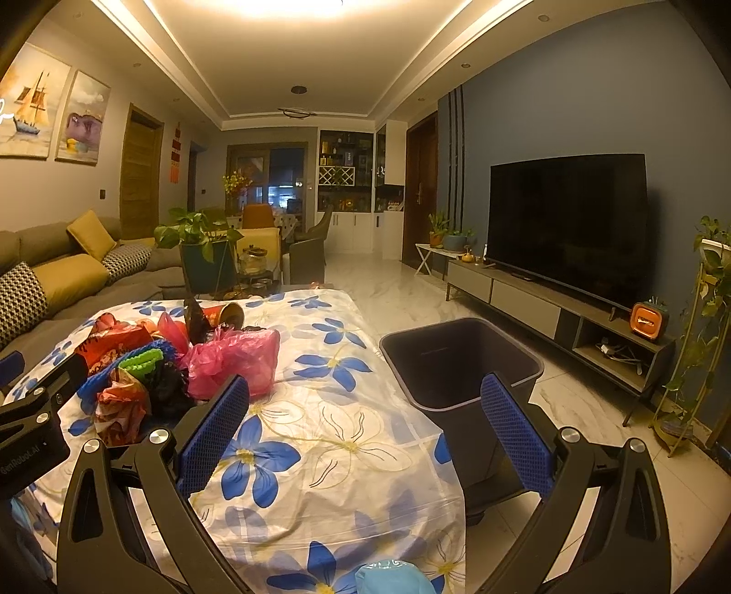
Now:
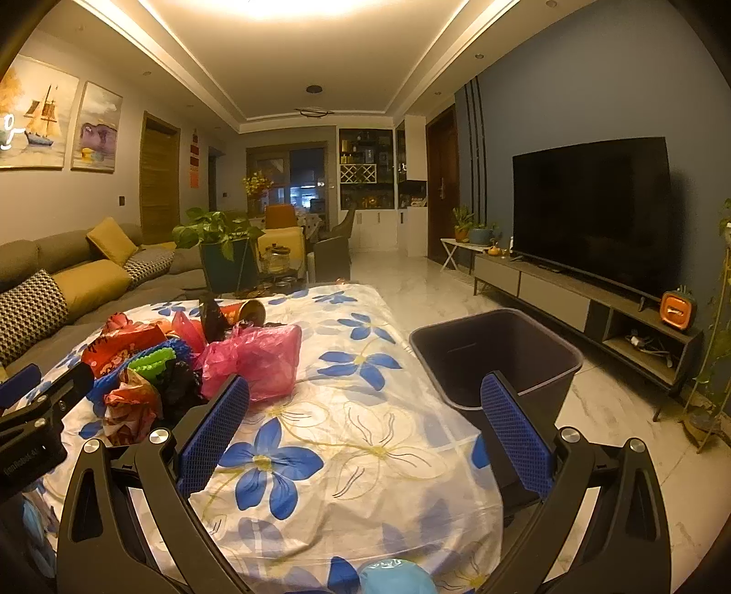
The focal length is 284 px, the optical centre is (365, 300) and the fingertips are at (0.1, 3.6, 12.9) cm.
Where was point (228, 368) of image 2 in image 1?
[214, 369]
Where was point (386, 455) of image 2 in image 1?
[357, 450]
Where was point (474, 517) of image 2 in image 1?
[438, 507]
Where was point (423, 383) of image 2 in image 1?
[391, 385]
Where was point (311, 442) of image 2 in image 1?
[289, 438]
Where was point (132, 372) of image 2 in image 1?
[123, 371]
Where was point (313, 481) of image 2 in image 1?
[292, 473]
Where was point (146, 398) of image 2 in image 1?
[137, 396]
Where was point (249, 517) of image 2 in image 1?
[235, 506]
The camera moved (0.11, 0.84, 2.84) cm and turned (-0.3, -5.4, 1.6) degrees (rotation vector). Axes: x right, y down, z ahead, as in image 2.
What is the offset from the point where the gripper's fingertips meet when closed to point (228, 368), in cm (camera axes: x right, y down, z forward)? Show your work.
Same point in image 1: (214, 369)
Lens distortion: too large to triangulate
Estimated depth ≈ 25.0 cm
Right of the camera ≈ -13.4 cm
Down from the camera ≈ 6.7 cm
Offset = (right, down, depth) - fingertips = (-13.4, 6.7, 25.0) - (0.1, 3.6, 12.9) = (-13.5, 3.1, 12.1) cm
Between the fingers? no
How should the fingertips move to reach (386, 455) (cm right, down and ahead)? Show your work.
Same point in image 1: (357, 450)
Lens distortion: too large to triangulate
Estimated depth ≈ 22.7 cm
Right of the camera ≈ 1.9 cm
Down from the camera ≈ 13.9 cm
Offset = (right, down, depth) - fingertips = (1.9, 13.9, 22.7) - (0.1, 3.6, 12.9) = (1.8, 10.3, 9.8) cm
Between the fingers? no
